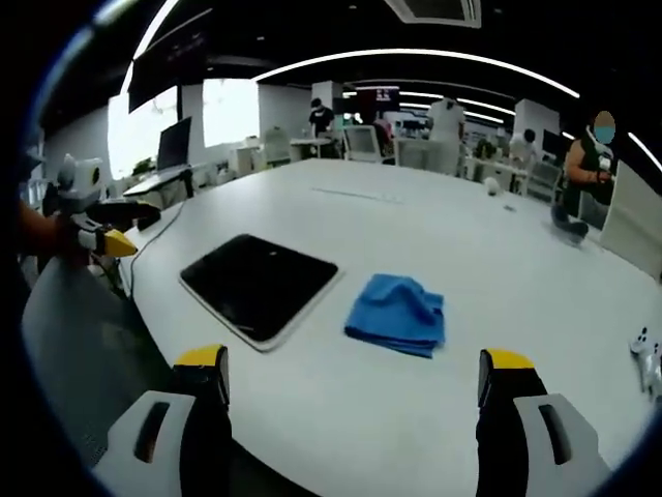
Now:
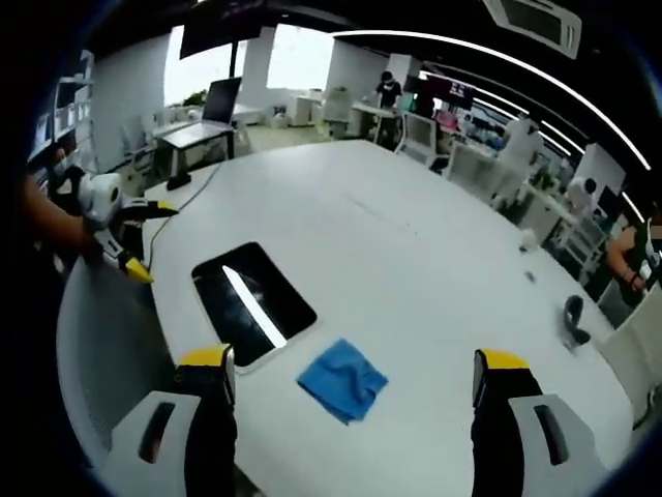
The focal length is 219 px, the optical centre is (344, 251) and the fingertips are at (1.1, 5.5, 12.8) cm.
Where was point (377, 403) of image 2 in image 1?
[447, 322]
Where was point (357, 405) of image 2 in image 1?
[429, 327]
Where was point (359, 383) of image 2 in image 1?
[420, 300]
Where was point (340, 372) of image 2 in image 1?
[390, 300]
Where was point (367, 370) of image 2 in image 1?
[419, 288]
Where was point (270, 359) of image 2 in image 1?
[300, 323]
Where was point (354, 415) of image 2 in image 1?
[433, 339]
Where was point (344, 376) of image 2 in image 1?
[398, 301]
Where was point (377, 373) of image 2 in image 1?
[428, 292]
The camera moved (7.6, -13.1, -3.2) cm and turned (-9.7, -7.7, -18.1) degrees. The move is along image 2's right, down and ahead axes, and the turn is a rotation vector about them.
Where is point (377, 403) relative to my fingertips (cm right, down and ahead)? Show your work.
Same point in image 1: (447, 322)
Lens distortion: too large to triangulate
Depth ≈ 25.7 cm
Right of the camera ≈ 4.7 cm
Down from the camera ≈ 21.7 cm
From the fingertips = (right, down, depth) - fingertips = (4.7, 21.7, 25.7) - (1.1, 5.5, 12.8) = (3.6, 16.2, 12.9) cm
Between the fingers? no
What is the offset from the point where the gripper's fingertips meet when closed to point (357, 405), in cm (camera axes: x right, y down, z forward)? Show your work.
Same point in image 1: (429, 327)
Lens distortion: too large to triangulate
Depth ≈ 24.2 cm
Right of the camera ≈ 1.8 cm
Down from the camera ≈ 20.7 cm
From the fingertips = (right, down, depth) - fingertips = (1.8, 20.7, 24.2) - (1.1, 5.5, 12.8) = (0.7, 15.2, 11.4) cm
Between the fingers? no
